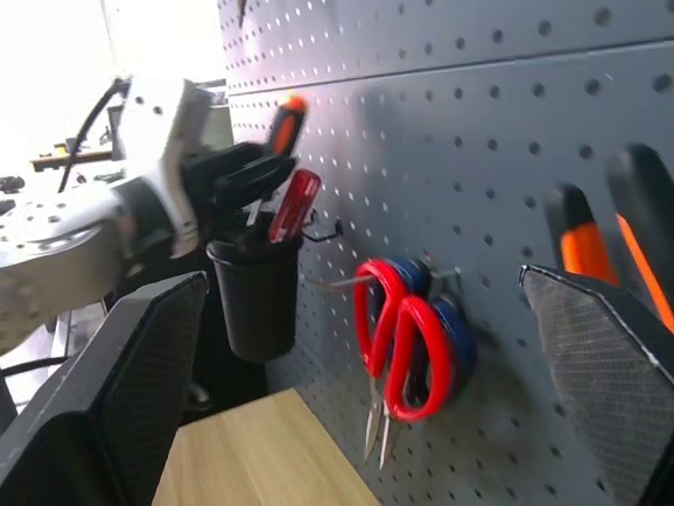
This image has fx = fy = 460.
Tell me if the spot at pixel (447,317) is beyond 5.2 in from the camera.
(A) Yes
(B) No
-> (A) Yes
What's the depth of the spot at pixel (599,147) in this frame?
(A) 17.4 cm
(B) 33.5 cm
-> (A) 17.4 cm
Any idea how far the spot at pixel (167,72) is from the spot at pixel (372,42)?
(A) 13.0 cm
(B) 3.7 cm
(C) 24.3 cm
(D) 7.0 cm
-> (A) 13.0 cm
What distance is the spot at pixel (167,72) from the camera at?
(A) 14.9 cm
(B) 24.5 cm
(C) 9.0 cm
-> (B) 24.5 cm
